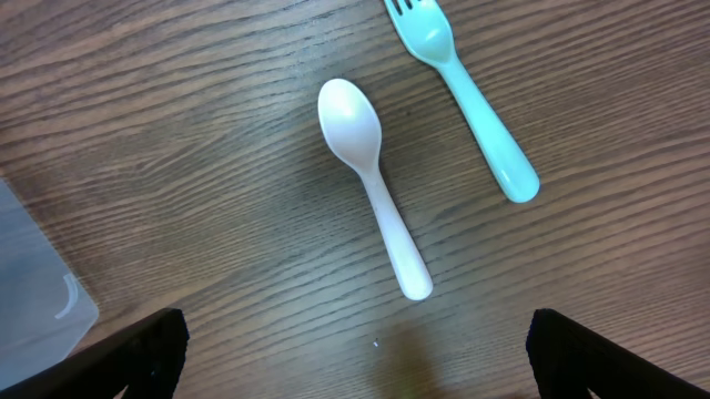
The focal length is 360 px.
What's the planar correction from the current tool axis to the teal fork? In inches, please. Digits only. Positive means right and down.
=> +1.4, -3.0
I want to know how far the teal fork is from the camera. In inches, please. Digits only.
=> 7.5
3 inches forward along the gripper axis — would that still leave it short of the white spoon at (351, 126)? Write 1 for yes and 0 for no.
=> 1
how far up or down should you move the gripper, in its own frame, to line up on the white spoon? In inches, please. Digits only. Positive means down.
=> -0.9
